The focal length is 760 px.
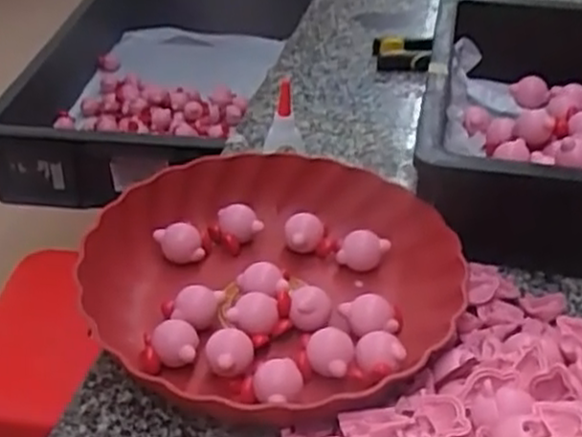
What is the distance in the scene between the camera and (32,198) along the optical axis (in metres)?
0.97

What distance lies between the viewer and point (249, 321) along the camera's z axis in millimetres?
481

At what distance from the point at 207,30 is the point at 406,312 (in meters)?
0.93

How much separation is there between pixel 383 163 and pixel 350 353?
242 mm

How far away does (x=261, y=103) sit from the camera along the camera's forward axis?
0.72 m

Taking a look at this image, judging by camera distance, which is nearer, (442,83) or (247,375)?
(247,375)

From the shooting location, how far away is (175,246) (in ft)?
1.73

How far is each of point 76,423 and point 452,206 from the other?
0.29 metres

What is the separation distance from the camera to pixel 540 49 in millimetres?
716

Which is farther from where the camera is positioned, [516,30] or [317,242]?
[516,30]

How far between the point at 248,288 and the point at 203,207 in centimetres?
8.3

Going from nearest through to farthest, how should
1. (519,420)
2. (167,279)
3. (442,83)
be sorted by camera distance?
(519,420) < (167,279) < (442,83)

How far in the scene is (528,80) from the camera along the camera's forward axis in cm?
70.2

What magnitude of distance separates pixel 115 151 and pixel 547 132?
51.1 centimetres

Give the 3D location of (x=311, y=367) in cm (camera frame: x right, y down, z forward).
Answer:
(1.2, 8.9, 45.3)

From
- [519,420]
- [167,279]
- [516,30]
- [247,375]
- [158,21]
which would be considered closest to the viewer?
[519,420]

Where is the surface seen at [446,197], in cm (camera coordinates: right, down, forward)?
(10.7, -1.4, 53.8)

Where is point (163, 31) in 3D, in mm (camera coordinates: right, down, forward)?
(-225, -326, 1339)

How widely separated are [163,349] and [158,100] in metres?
0.72

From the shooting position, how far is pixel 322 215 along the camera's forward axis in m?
0.56

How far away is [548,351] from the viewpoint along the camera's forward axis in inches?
16.88

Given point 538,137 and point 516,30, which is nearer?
point 538,137

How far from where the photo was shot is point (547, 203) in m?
0.52
